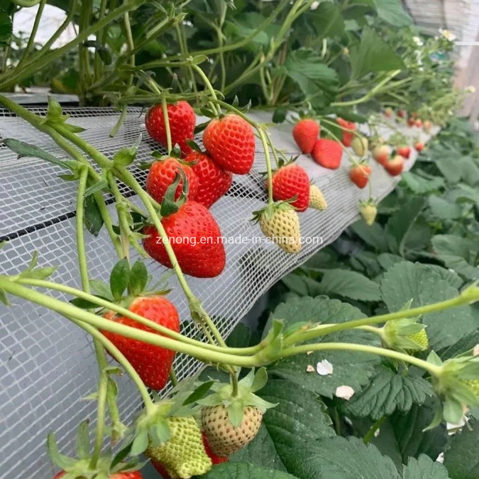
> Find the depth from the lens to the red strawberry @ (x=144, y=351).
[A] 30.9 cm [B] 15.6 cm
[A] 30.9 cm
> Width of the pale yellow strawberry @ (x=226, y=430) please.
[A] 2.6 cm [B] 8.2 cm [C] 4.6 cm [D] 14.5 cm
[A] 2.6 cm
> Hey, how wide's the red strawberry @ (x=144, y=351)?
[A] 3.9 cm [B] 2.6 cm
[A] 3.9 cm
